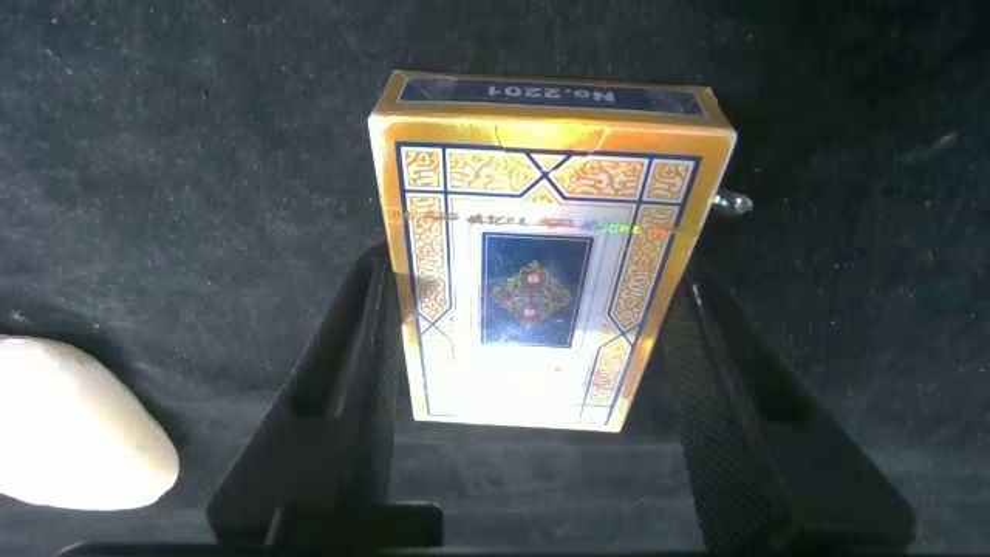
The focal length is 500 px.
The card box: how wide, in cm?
6.6

